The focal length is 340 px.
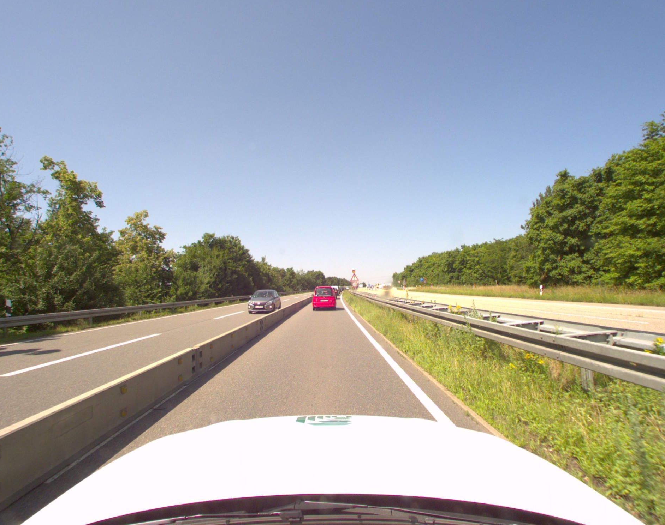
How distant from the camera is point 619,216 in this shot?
23.6 m

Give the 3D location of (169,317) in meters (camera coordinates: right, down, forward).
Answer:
(-9.69, 3.20, 19.63)

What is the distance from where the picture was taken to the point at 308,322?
15.2 m

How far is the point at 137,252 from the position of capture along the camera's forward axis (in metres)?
32.5

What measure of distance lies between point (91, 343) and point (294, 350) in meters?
6.36

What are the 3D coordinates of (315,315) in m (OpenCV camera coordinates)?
(-1.03, 2.97, 18.91)

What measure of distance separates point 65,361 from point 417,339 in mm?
7885

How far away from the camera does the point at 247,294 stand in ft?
163

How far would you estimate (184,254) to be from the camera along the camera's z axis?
145 feet

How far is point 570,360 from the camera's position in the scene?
3777 mm

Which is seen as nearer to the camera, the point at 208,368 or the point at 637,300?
the point at 208,368

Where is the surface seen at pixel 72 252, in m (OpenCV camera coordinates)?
(-14.70, -0.51, 18.78)

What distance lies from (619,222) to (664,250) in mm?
4228

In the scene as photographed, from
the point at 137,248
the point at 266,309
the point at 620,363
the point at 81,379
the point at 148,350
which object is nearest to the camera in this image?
the point at 620,363

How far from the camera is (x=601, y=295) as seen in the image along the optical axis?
61.4ft

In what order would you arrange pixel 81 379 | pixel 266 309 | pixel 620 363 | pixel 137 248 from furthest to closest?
pixel 137 248 → pixel 266 309 → pixel 81 379 → pixel 620 363

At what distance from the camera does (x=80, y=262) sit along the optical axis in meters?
17.5

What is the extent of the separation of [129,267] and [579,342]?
3308 cm

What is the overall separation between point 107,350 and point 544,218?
3682cm

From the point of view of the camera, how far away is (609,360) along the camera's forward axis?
3.30m

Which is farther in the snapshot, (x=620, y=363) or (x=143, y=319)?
(x=143, y=319)

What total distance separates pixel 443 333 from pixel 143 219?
3209cm

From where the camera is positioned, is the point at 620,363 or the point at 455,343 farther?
the point at 455,343
